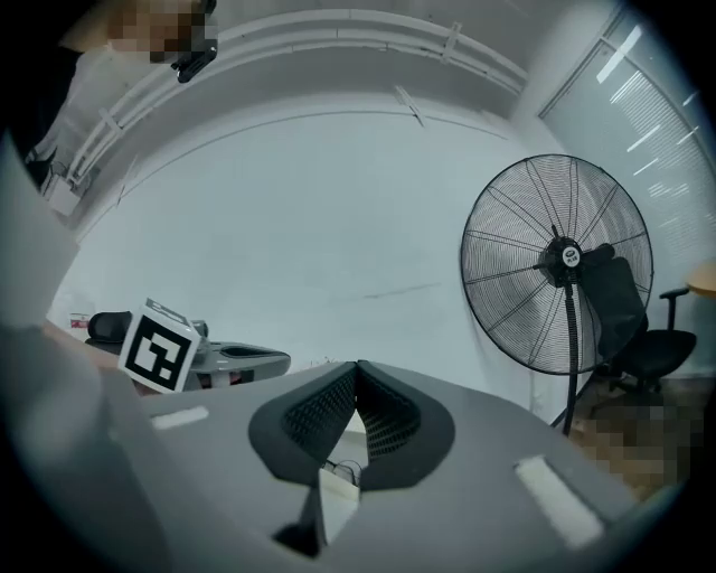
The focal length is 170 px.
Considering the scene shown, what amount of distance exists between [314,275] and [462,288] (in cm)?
55.1

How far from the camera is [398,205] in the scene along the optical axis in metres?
0.644

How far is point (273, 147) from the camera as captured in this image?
26.68 inches

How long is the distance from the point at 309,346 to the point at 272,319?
155 millimetres

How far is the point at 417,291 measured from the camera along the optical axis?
0.578m

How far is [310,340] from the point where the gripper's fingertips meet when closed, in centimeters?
46.2

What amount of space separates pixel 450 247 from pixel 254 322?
2.564 feet

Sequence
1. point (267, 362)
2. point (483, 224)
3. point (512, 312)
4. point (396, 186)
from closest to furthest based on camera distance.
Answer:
point (267, 362) < point (512, 312) < point (483, 224) < point (396, 186)

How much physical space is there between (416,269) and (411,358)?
0.314 meters

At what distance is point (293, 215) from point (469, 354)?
0.852 meters

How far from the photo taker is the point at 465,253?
591 millimetres

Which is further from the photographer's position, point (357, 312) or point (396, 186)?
point (396, 186)

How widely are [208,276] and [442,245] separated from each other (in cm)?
93.3

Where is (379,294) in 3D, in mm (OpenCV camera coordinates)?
(69, 44, 567)

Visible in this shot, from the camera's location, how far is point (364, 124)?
2.458ft

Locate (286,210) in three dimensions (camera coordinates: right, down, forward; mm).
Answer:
(-286, -280, 609)

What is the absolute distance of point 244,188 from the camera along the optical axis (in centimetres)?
61.9

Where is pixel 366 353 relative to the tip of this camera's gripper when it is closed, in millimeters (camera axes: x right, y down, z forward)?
(30, 178, 417)

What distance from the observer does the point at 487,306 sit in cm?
54.2

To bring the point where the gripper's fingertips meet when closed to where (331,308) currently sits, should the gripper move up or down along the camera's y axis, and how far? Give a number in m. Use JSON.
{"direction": "down", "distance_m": 0.034}

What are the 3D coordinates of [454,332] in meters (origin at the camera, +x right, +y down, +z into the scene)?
(0.347, 0.186, 0.554)

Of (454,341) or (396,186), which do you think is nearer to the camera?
(454,341)

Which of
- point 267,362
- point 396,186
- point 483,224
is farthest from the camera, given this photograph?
point 396,186

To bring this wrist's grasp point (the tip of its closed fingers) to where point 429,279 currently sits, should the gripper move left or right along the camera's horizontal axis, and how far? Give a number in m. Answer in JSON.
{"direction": "right", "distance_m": 0.260}

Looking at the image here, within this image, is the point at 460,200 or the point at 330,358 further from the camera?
the point at 460,200

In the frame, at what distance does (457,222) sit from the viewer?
0.650 m

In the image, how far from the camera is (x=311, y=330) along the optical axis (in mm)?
527
